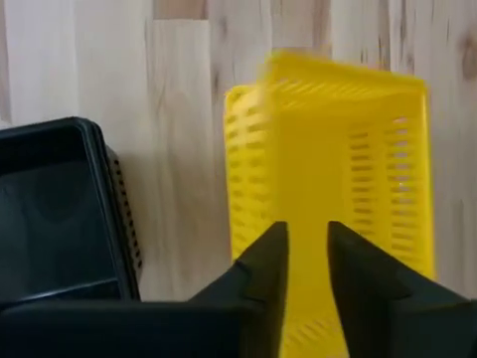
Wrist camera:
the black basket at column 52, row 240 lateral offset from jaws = Left 168 millimetres.
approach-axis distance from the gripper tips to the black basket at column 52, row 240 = 94 millimetres.
